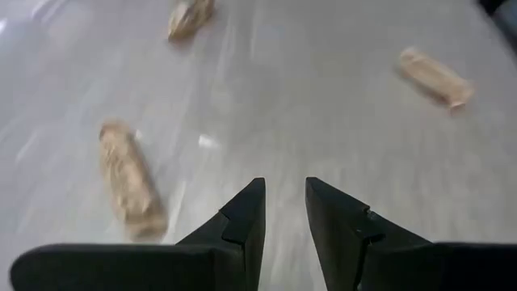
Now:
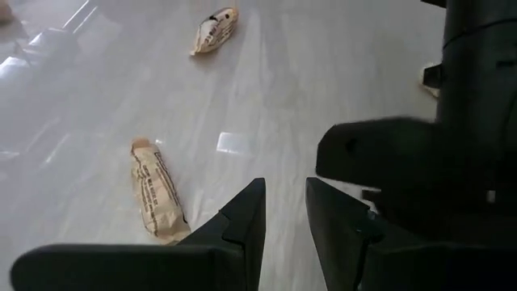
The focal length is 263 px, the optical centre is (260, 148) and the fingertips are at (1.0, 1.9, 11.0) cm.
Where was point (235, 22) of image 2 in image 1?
[213, 3]
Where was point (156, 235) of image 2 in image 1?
[127, 222]
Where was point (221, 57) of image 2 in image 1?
[198, 40]
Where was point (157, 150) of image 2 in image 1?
[129, 135]
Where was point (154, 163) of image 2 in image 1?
[125, 149]
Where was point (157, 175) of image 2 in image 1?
[127, 160]
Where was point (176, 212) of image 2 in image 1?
[148, 197]
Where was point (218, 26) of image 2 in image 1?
[195, 6]
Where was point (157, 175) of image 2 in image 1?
[127, 161]
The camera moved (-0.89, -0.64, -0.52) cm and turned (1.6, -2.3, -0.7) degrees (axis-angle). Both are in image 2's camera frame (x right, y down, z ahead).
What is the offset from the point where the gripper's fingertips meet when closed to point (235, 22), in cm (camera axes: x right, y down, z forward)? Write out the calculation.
In image 1: (213, 3)
Lens distortion: small
Corrected for the turn = (213, 3) rotated by (-1.6, 2.3, 0.7) degrees = (226, 13)
Disparity in x = 226 - 235 = -9 px, too small to triangulate
Depth by eye ~ 29.1 cm
Right of the camera ~ -2.8 cm
Down from the camera ~ -14.1 cm
Offset = (right, down, depth) - fingertips = (-2.8, -14.1, 29.1) - (1.0, 1.9, 11.0) = (-3.8, -16.0, 18.1) cm
Between the fingers? no
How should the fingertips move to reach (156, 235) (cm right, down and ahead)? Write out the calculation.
In image 1: (127, 222)
Lens distortion: small
Corrected for the turn = (127, 222) rotated by (-1.6, 2.3, 0.7) degrees = (138, 227)
Disparity in x = 138 - 156 = -18 px
Pixels from centre = 138 - 260 = -122 px
Depth = (focal length * move right - pixels from centre * move ahead) / disparity = (263 * (-0.89) - (-122) * (-0.52)) / (-18) = (-234.07 - 63.44) / (-18) = -297.51 / (-18) = 16.5 cm
Right of the camera = (x - centre x) * depth / focal length = (156 - 260) * 16.5 / 263 = -6.5 cm
Down from the camera = (y - centre y) * depth / focal length = (235 - 148) * 16.5 / 263 = 5.5 cm
Offset = (right, down, depth) - fingertips = (-6.5, 5.5, 16.5) - (1.0, 1.9, 11.0) = (-7.5, 3.6, 5.5) cm
Between the fingers? no
